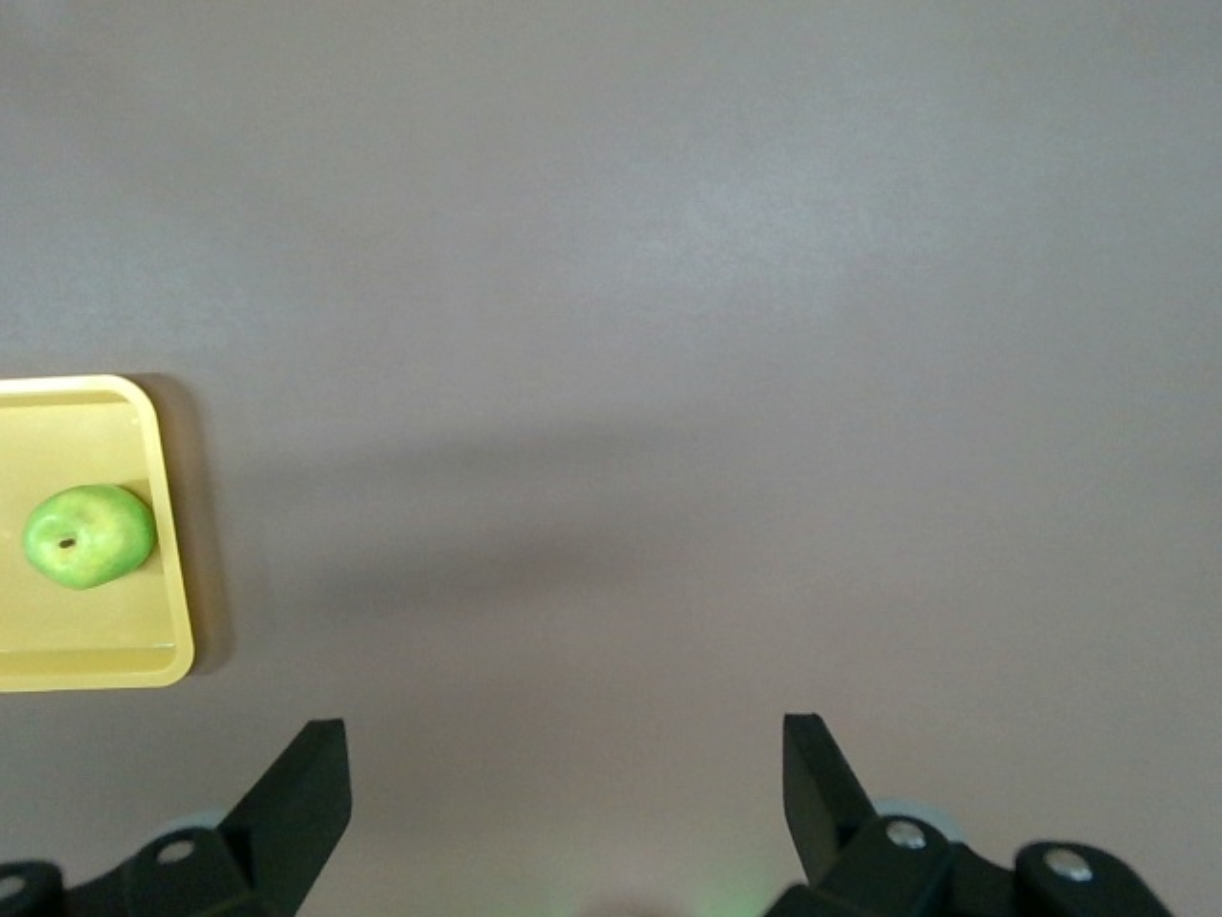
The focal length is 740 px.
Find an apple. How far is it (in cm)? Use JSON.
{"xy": [90, 533], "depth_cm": 56.1}
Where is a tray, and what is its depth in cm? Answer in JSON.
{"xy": [73, 430], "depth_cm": 60.9}
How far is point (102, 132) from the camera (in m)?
0.563
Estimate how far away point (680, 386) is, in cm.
58.4
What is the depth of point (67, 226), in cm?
57.8
